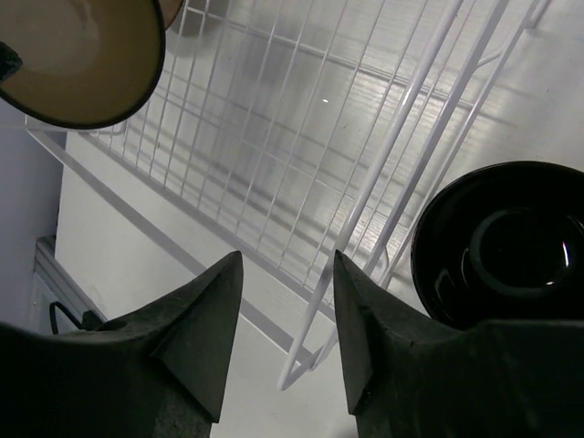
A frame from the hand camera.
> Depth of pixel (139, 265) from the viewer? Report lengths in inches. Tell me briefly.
Estimated at 19.4 inches.
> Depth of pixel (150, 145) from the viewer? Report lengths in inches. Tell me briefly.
Estimated at 17.5 inches.
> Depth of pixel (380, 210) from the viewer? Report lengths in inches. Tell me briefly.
Estimated at 11.4 inches.
